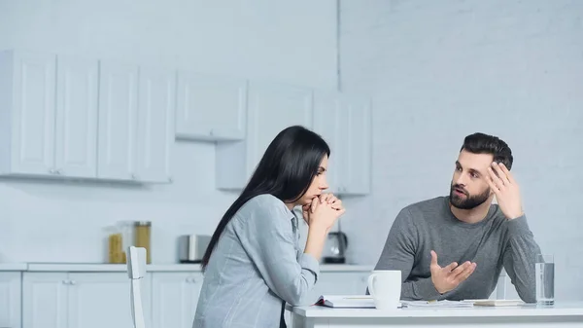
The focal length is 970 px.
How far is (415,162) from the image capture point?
6230mm

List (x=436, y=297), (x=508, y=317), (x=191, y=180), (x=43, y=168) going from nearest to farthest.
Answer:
(x=508, y=317), (x=436, y=297), (x=43, y=168), (x=191, y=180)

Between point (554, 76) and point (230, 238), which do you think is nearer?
point (230, 238)

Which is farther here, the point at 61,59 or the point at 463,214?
the point at 61,59

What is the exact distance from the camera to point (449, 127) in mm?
6043

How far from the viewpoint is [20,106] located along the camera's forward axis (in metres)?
5.04

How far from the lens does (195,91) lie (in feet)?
18.8

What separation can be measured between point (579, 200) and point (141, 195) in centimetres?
253

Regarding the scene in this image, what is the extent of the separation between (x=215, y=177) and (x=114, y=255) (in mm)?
947

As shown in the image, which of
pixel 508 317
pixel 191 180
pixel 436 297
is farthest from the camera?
pixel 191 180

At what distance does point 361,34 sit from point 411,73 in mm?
544

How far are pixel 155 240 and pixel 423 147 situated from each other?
5.88ft

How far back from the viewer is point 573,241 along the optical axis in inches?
206

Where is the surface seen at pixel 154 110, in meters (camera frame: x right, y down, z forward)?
(-0.79, -0.31, 5.55)

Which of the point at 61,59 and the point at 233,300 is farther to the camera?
the point at 61,59

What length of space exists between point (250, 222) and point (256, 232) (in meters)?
0.04

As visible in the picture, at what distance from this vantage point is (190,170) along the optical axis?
6.05 m

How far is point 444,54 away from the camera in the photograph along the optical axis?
613 centimetres

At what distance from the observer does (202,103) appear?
227 inches

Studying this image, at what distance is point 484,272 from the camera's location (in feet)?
11.4

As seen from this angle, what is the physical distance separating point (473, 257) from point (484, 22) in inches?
108

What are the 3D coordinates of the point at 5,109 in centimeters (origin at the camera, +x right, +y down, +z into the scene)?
(-150, -29, 507)

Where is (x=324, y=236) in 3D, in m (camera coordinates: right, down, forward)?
(0.10, 0.21, 2.84)
